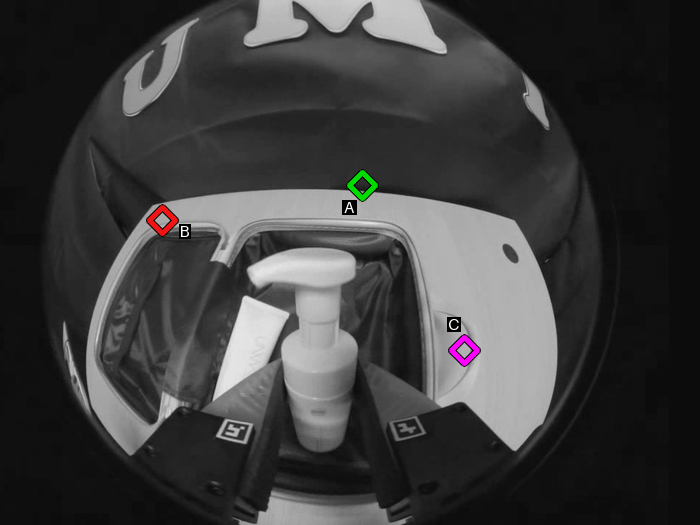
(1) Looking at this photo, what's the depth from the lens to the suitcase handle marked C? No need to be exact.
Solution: 28 centimetres
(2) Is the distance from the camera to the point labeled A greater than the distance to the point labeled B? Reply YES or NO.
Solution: YES
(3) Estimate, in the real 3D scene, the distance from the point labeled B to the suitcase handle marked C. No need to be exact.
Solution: 64 centimetres
